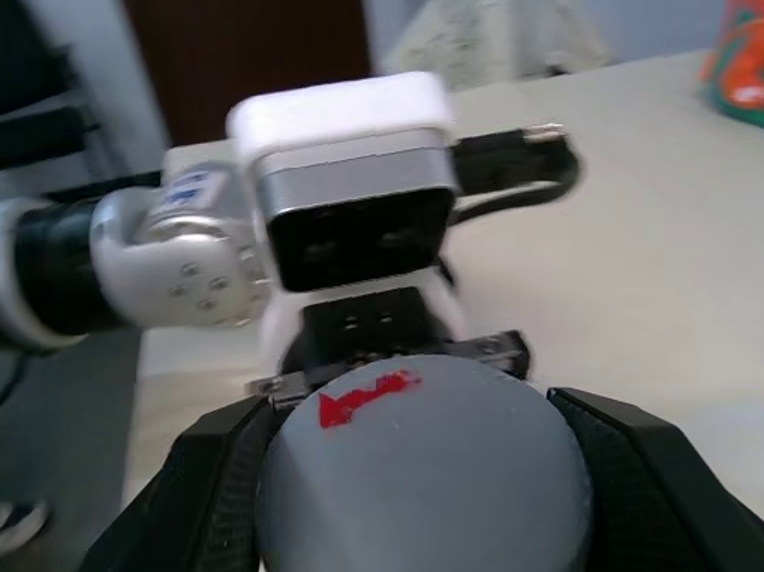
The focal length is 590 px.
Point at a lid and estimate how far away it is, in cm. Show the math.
Pixel: (421, 496)
Opposite edges: (258, 518), (589, 518)
Size in the image = 589 − 258 = 331 px
Actual size ≈ 4.6 cm
Depth = focal length × actual size / size in the image = 590 × 4.6 / 331 = 8.2 cm
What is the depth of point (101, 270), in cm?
22.5
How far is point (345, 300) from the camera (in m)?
0.16
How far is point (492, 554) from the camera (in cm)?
7.3
